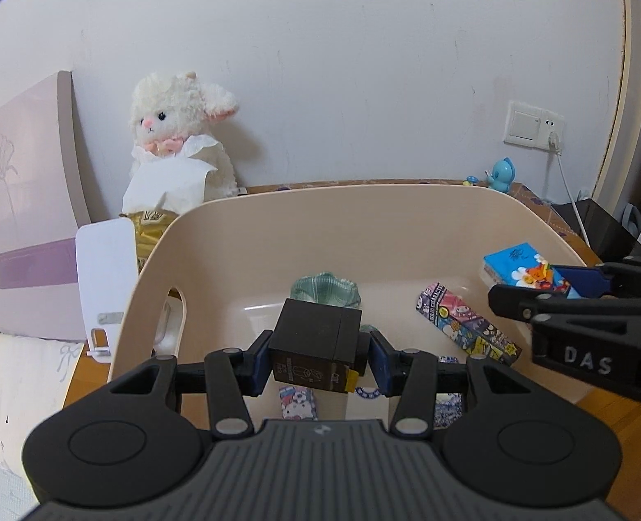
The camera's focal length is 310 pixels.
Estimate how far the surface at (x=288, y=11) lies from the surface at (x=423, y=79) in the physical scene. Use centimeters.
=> 24.0 cm.
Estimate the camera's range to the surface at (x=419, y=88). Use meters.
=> 0.430 m.
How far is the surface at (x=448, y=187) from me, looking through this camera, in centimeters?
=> 24.9 cm.
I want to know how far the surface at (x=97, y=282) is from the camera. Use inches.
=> 8.1 in.
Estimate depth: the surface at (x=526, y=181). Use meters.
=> 0.556 m.
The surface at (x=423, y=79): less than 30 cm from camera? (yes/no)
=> No.
